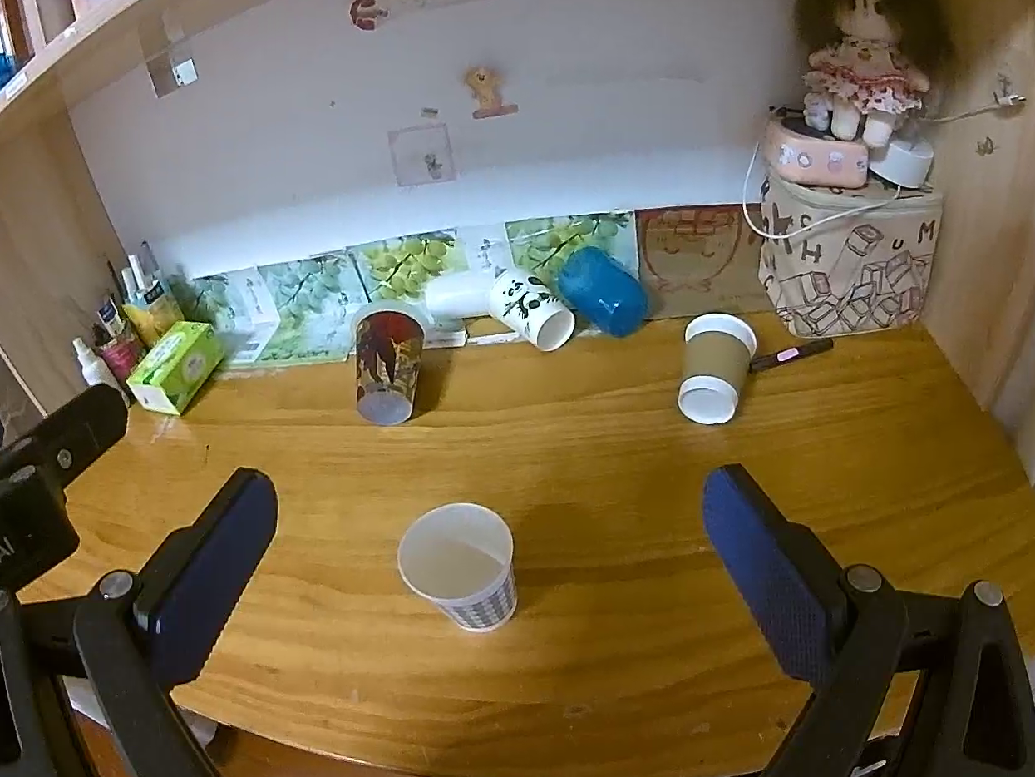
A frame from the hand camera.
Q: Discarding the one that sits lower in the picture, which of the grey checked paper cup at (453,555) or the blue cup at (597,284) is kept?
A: the blue cup
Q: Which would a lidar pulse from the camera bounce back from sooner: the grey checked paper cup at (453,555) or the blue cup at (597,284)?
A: the grey checked paper cup
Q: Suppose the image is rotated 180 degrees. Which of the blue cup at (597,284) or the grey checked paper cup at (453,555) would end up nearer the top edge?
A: the grey checked paper cup
